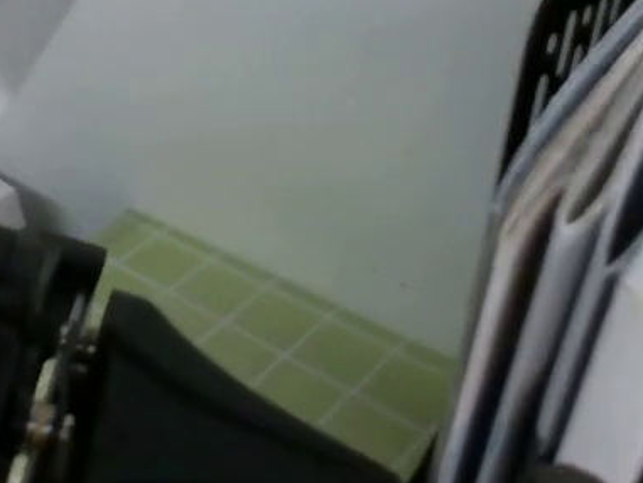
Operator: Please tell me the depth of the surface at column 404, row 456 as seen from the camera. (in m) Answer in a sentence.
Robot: Relative to the camera, the surface at column 404, row 456 sits at a depth of 0.519 meters.
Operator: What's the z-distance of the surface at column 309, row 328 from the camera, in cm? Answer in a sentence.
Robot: The distance from the camera to the surface at column 309, row 328 is 59.2 centimeters.
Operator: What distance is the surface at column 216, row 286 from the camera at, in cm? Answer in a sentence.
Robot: Seen from the camera, the surface at column 216, row 286 lies at a depth of 62.3 centimeters.
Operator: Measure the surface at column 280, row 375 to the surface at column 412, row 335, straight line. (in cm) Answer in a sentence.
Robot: As the crow flies, the surface at column 280, row 375 to the surface at column 412, row 335 is 8.2 centimeters.
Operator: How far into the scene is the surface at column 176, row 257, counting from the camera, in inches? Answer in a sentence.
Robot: The surface at column 176, row 257 lies at roughly 25.4 inches from the camera.
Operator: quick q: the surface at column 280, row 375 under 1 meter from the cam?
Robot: yes
